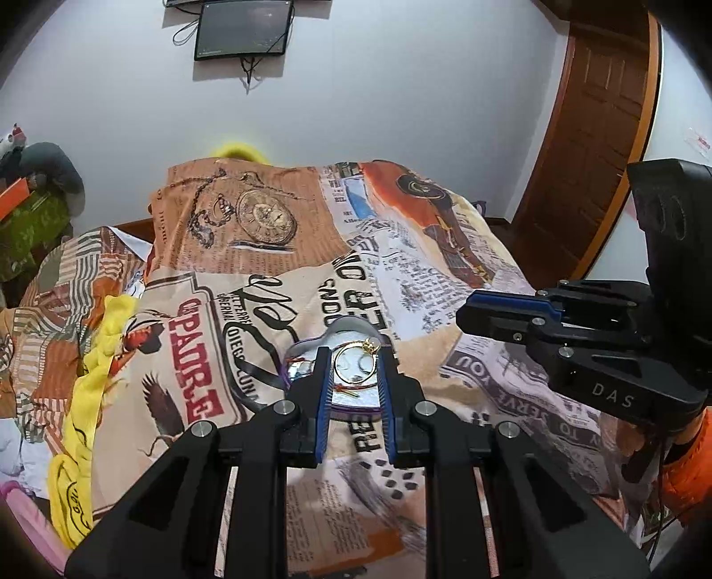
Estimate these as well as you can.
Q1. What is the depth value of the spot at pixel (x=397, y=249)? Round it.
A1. 43 centimeters

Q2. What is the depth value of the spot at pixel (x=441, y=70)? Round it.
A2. 111 centimeters

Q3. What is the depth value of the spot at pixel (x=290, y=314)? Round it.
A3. 31 centimeters

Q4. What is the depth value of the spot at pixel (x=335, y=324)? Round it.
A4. 27 centimeters

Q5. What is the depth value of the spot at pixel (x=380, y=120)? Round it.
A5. 125 centimeters

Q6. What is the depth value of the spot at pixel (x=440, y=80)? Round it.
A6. 116 centimeters

